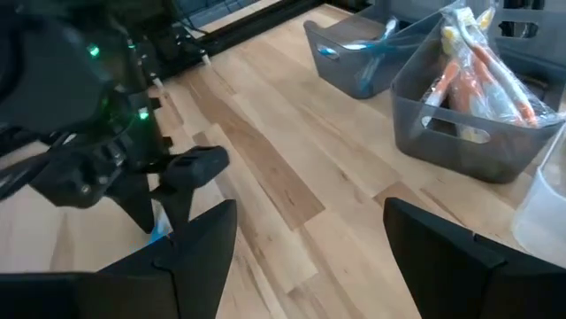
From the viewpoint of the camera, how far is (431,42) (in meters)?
0.34

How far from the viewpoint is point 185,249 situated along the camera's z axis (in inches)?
2.60

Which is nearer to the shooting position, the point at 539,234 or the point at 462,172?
the point at 539,234

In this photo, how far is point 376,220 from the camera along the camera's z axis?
28.5 cm

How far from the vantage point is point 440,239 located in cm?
7.4

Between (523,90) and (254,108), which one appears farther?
(254,108)

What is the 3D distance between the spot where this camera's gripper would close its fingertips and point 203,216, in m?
0.04

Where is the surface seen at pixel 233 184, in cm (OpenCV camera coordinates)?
(-6.9, 3.0, 35.7)

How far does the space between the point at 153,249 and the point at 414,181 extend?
29.0 centimetres

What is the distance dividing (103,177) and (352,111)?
11.98 inches

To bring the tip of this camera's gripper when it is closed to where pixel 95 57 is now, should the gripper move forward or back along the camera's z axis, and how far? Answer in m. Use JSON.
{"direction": "forward", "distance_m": 0.072}

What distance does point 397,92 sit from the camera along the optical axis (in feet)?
0.98

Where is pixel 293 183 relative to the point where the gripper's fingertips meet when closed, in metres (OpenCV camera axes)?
(-0.005, 0.009, 0.228)

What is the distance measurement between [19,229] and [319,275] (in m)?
0.41

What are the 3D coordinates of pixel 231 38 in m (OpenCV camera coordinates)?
(-0.123, -0.260, 0.612)

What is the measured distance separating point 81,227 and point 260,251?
246 mm

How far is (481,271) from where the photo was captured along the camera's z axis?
0.199 ft

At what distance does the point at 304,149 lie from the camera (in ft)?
1.22

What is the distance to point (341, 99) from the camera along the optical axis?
42.2 cm

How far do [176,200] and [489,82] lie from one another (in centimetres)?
32.3

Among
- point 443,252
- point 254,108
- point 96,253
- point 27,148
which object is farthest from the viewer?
point 27,148

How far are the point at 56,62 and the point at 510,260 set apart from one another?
8.91 inches

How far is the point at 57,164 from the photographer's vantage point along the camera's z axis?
0.21 metres

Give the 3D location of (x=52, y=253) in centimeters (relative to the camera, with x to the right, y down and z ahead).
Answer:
(-28.6, 11.3, 34.3)

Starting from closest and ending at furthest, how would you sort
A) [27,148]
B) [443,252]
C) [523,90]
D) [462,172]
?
[443,252], [523,90], [462,172], [27,148]

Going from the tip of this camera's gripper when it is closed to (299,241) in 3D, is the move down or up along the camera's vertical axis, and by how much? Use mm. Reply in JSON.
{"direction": "down", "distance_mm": 63}
